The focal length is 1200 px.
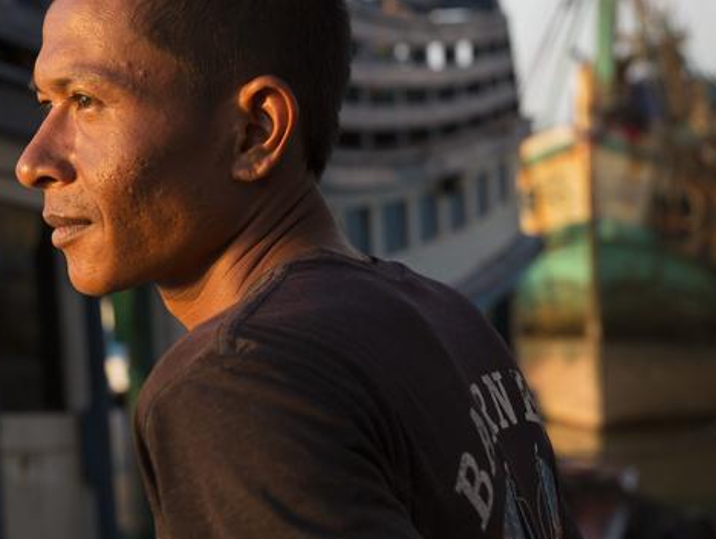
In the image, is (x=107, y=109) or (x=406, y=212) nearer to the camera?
(x=107, y=109)

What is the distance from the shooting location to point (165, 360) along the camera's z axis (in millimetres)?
1030

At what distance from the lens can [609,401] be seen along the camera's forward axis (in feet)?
76.8

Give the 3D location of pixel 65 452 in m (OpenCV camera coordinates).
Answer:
(-1.10, 0.69, 4.54)

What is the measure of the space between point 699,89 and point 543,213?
5.29 meters

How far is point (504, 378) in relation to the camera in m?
1.33

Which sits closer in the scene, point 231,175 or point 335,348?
point 335,348

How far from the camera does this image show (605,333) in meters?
23.2

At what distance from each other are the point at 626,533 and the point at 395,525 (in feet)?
36.2

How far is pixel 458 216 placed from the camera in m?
9.54

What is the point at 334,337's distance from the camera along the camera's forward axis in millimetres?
991

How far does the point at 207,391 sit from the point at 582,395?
23.1 meters

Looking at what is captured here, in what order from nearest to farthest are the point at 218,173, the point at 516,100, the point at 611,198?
1. the point at 218,173
2. the point at 516,100
3. the point at 611,198

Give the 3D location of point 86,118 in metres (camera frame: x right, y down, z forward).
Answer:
(-0.27, -0.15, 1.17)

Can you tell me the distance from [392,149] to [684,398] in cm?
1727

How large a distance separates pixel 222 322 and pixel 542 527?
1.59 ft

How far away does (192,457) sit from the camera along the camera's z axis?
927mm

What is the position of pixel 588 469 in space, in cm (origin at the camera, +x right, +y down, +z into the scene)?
(214, 186, 1113)

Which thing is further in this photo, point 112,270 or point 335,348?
point 112,270

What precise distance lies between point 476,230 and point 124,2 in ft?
29.6

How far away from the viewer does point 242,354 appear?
3.09ft

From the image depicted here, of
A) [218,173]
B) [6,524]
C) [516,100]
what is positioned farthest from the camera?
[516,100]

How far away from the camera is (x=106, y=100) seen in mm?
1147
